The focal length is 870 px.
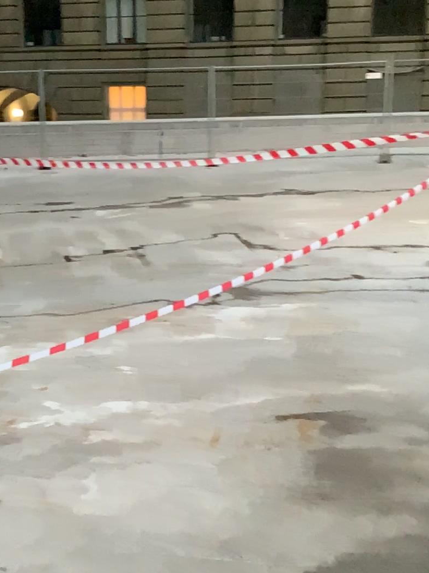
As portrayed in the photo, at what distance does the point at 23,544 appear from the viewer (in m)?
3.03

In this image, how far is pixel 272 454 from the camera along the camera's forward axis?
3.77 m

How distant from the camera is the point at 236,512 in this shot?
3.25 meters

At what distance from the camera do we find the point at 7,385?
4.76 m

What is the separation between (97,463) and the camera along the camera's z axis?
3717mm

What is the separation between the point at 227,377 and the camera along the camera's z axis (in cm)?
483

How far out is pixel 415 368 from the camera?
16.0 feet

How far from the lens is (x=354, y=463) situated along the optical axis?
3.66 m
